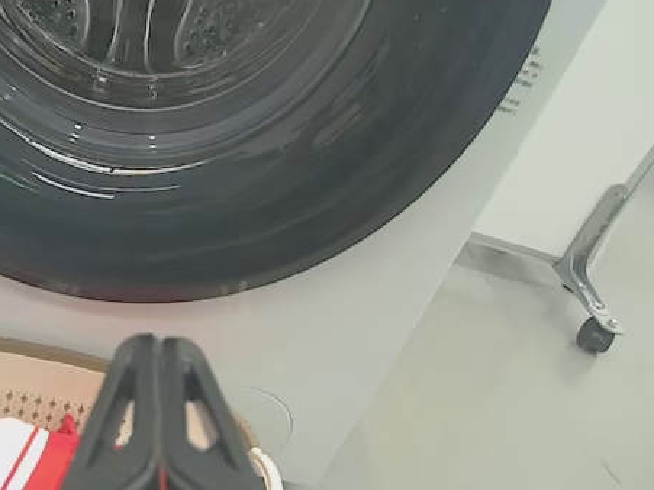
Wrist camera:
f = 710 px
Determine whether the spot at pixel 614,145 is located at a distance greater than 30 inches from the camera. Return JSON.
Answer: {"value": true}
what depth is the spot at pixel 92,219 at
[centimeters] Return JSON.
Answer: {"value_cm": 48.0}
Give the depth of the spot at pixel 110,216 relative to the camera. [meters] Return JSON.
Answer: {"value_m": 0.482}
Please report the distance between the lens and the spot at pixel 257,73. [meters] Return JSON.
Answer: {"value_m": 0.498}
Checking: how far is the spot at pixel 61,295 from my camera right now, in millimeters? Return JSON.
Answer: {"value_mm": 538}
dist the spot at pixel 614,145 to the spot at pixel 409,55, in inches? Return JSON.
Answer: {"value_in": 34.9}
